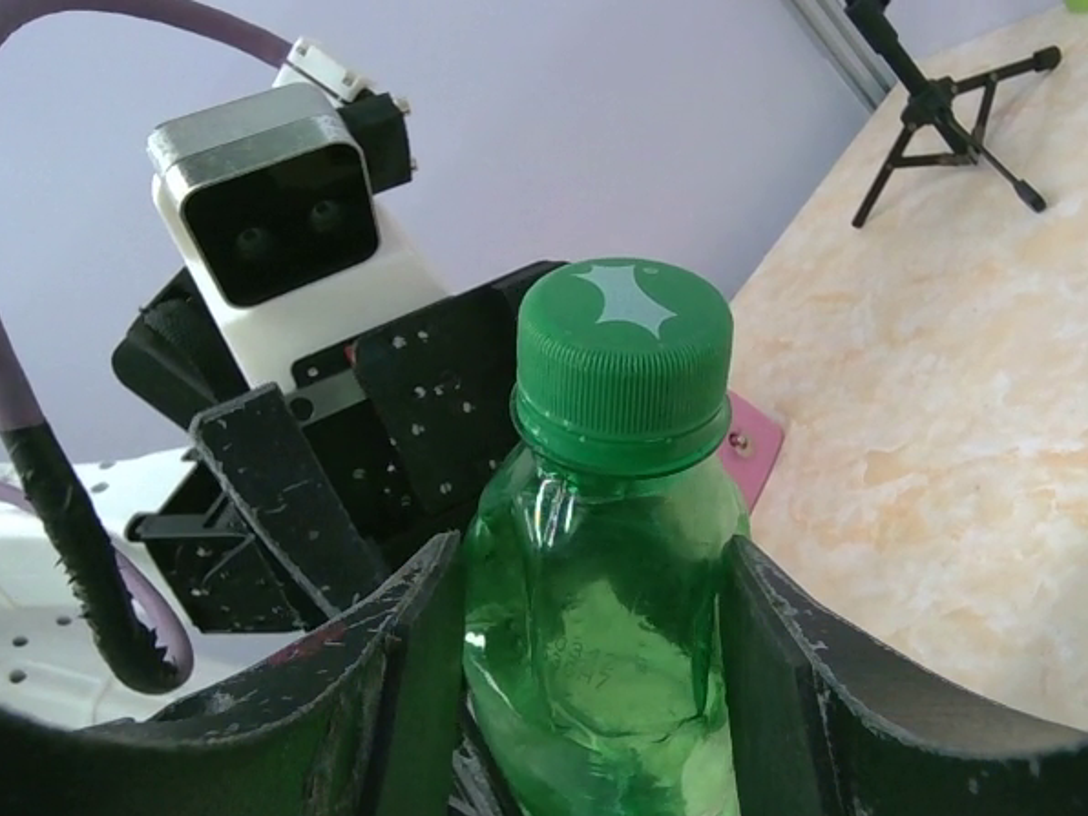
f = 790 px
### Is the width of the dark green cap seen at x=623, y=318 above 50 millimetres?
no

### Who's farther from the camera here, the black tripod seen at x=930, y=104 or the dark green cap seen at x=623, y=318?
black tripod

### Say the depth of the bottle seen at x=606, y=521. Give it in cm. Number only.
12.1

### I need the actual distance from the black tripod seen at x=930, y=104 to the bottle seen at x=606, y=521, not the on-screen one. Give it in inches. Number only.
21.9

